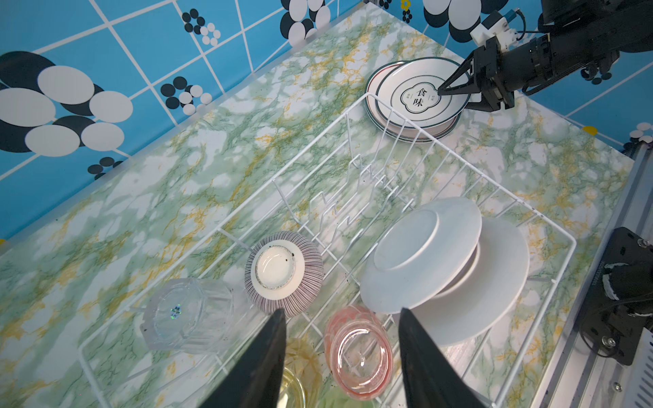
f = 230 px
How far in the gripper's pointing direction does the dish rack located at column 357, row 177 lie beyond the fingertips? Give it in m. Answer in JSON. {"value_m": 0.334}
Should the end effector go left or right so it's aligned with the dish rack? Answer in JSON. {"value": "right"}
